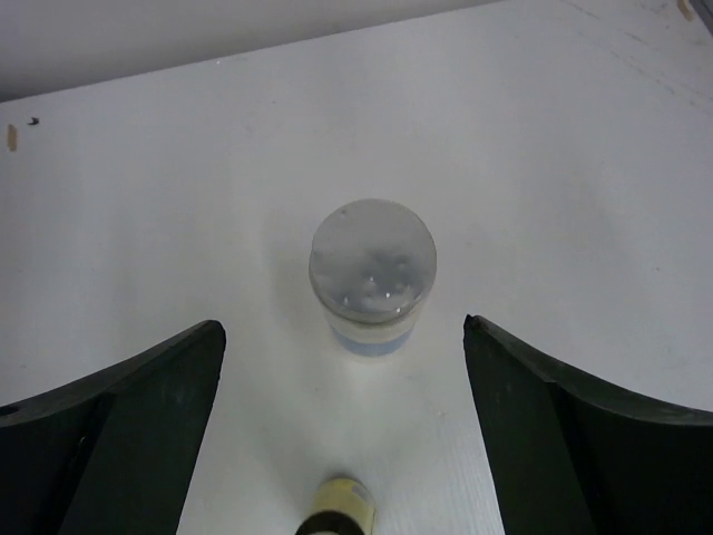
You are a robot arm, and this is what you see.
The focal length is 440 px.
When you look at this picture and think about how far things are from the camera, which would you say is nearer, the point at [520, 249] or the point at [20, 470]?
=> the point at [20, 470]
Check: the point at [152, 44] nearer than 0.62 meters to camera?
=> Yep.
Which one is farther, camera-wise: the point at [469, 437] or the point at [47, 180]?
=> The point at [47, 180] sits farther back.
